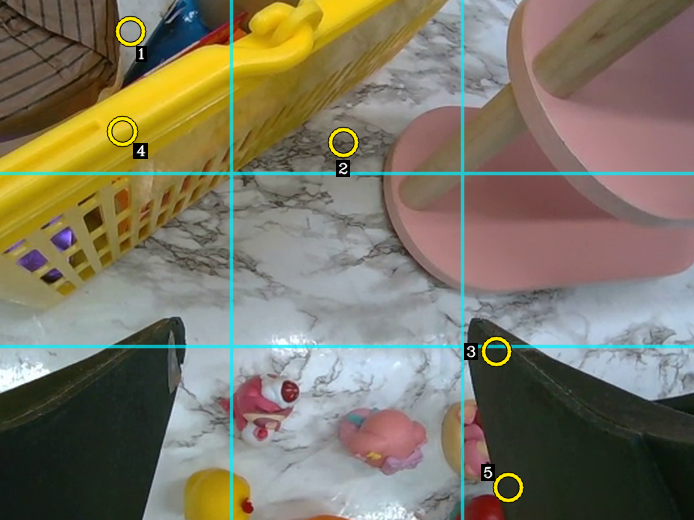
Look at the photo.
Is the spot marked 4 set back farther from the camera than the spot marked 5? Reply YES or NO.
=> YES
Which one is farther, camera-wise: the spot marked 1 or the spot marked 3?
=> the spot marked 1
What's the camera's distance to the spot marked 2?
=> ~45.6 cm
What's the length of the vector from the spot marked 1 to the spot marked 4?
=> ~15.3 cm
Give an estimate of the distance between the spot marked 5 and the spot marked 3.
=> ~3.0 cm
